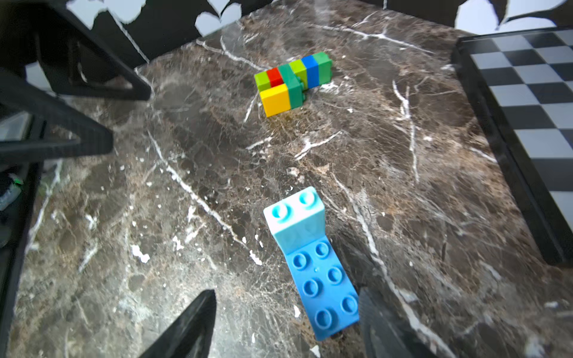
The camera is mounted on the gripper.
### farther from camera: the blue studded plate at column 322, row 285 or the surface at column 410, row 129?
surface at column 410, row 129

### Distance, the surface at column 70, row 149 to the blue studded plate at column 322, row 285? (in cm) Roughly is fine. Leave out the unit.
17

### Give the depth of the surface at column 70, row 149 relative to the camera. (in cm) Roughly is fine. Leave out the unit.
12

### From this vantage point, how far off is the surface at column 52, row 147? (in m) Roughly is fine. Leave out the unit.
0.11

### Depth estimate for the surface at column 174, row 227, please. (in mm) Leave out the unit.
234

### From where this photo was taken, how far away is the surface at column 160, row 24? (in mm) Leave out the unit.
516

